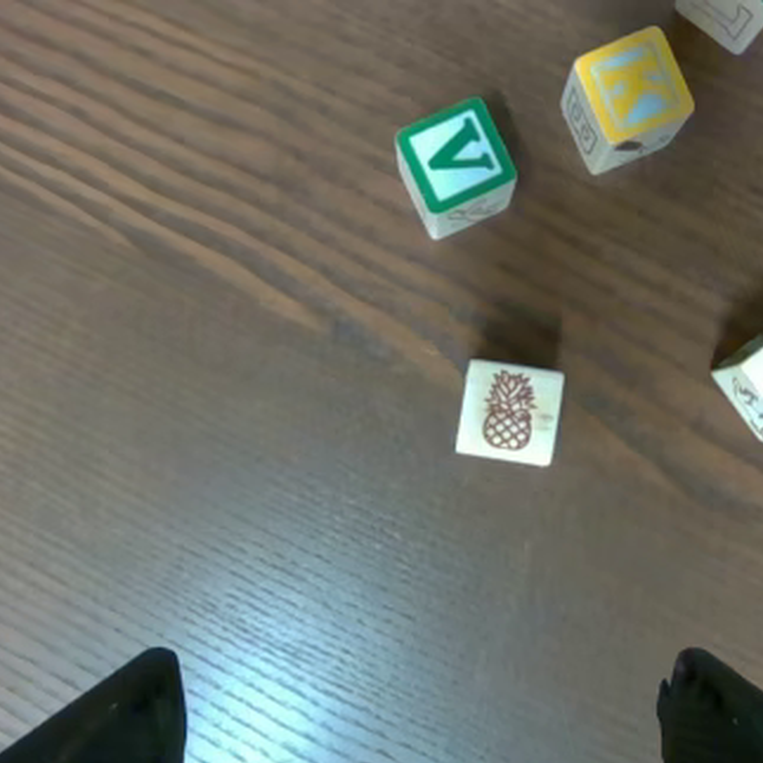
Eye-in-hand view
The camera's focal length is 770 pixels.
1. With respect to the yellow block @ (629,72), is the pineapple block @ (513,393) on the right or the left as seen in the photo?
left
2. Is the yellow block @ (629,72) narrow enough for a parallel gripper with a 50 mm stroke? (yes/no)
Yes.
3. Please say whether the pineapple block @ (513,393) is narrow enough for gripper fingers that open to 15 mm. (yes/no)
No.
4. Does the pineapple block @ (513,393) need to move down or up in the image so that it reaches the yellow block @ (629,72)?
up
